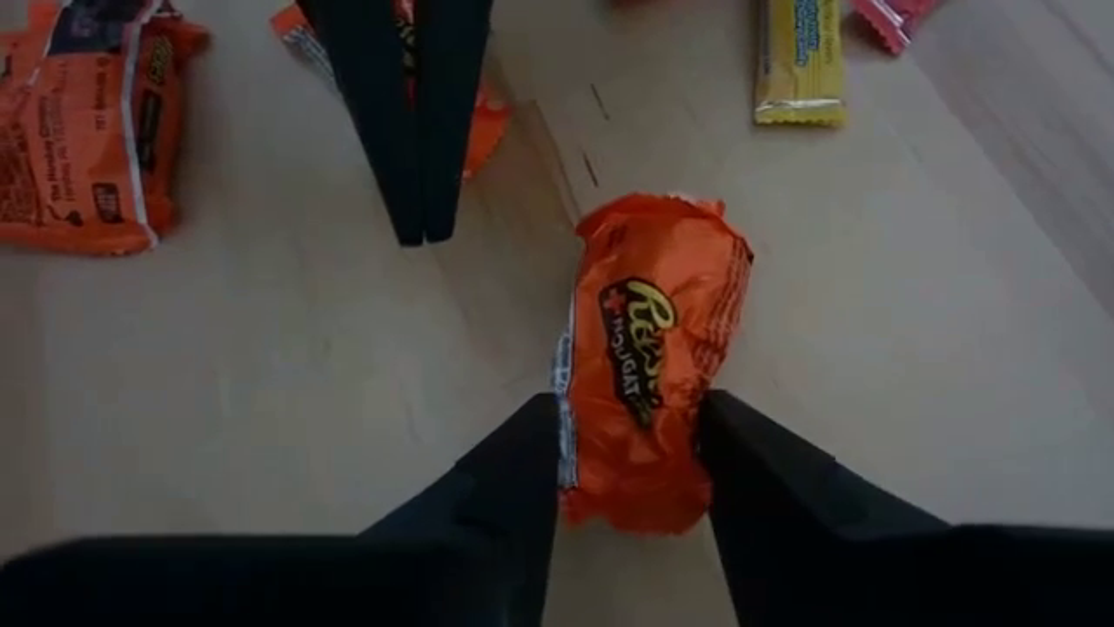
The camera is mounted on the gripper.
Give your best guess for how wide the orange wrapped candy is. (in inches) Around 1.2 inches.
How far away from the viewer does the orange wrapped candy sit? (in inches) Around 4.1 inches.
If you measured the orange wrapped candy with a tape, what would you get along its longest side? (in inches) Around 2.7 inches.
